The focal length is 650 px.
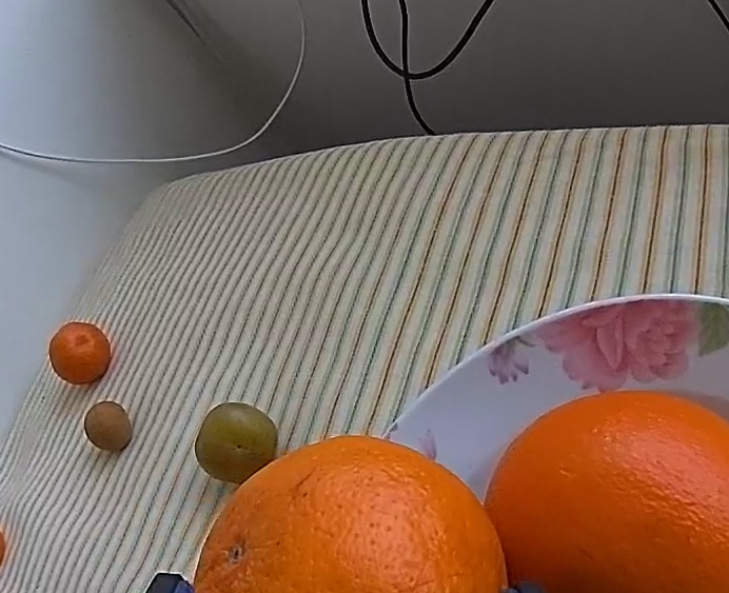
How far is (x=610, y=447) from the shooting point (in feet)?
0.39

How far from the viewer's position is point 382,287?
0.28 meters

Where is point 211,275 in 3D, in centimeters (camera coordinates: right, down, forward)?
(-8.6, -1.3, 35.9)

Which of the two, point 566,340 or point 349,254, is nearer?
point 566,340

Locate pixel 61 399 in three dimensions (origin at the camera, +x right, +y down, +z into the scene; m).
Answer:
(-0.191, 0.059, 0.374)

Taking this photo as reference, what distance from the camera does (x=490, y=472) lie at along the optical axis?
0.18 meters

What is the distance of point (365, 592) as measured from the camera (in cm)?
9.6

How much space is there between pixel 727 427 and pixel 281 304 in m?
0.23

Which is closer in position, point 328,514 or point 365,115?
point 328,514

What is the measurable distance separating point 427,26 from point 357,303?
0.23 meters

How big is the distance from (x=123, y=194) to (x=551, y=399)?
0.40 metres

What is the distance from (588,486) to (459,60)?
14.57 inches

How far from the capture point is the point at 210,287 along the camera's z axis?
0.35m

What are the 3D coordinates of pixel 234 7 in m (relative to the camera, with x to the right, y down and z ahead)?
(-0.099, -0.235, 0.476)

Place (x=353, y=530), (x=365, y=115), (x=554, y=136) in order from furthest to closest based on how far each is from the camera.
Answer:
(x=365, y=115) → (x=554, y=136) → (x=353, y=530)

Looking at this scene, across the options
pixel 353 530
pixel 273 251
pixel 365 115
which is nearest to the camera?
pixel 353 530

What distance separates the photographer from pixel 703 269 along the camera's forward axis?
208 millimetres

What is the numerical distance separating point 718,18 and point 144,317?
0.39 meters

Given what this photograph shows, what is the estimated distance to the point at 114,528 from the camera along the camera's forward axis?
276 mm

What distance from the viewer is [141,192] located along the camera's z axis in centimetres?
49.1

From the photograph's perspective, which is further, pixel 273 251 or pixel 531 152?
pixel 273 251

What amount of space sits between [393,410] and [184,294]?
174mm

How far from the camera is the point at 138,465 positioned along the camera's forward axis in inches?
11.60
